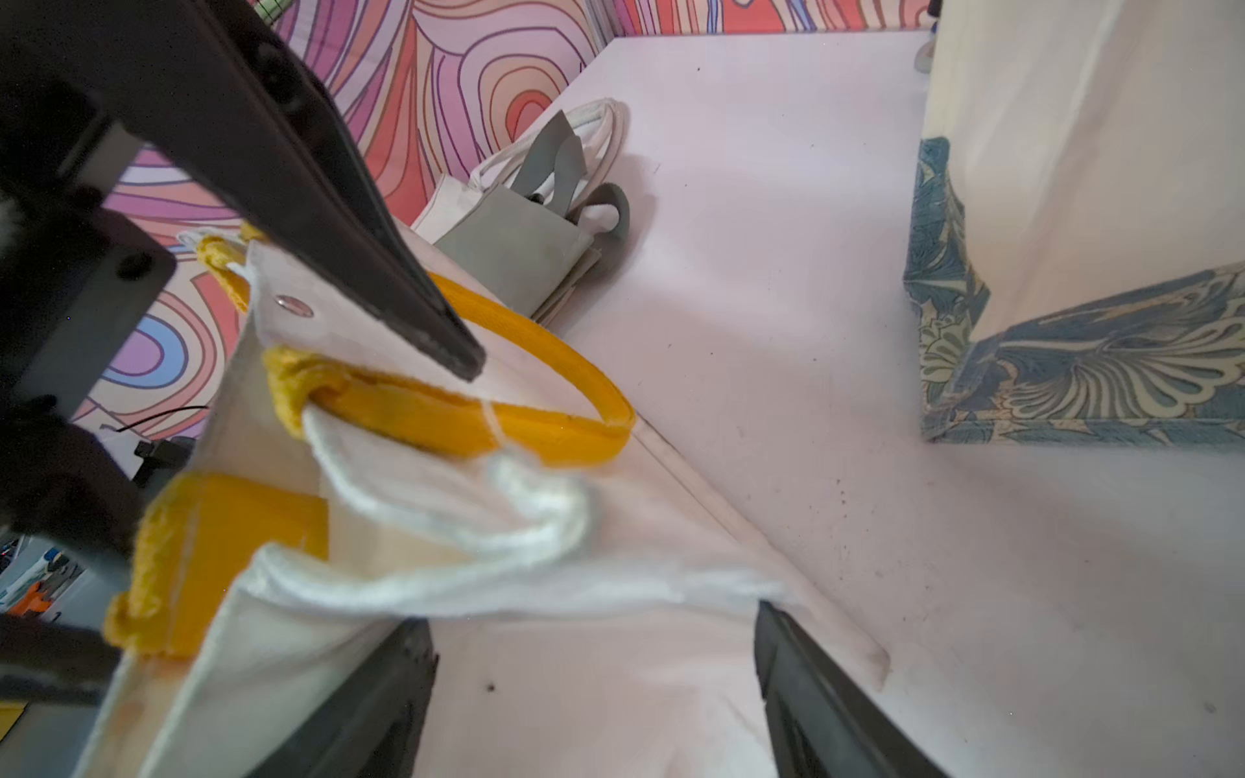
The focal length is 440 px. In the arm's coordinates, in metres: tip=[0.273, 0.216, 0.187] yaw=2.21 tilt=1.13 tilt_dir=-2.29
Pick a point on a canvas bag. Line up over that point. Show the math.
Canvas bag: pixel (1074, 279)
Where the gripper would land: (736, 689)
Offset right in the picture ≈ 0.146 m
Offset up in the picture ≈ 0.099 m
Picture right, in the arm's axes = (cos(yaw), sin(yaw)) = (cos(2.21), sin(2.21)) = (-0.597, 0.803)
Picture up, in the arm's axes = (-sin(yaw), cos(yaw)) = (-0.803, -0.597)
Move = offset right · picture right + offset up · picture up = 0.146 · (-0.597, 0.803) + 0.099 · (-0.803, -0.597) = (-0.167, 0.058) m
New position = tip + move = (0.273, 0.216) + (-0.167, 0.058) = (0.106, 0.274) m
Length of the move = √((-0.167)² + 0.058²) = 0.177 m
Already lined up (within 0.02 m)? 0.177 ≥ 0.02, so no
